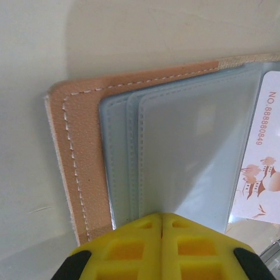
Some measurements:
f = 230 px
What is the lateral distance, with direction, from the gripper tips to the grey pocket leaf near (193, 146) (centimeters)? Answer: Right by 1.2cm.
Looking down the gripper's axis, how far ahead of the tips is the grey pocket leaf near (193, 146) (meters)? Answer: Around 0.009m.
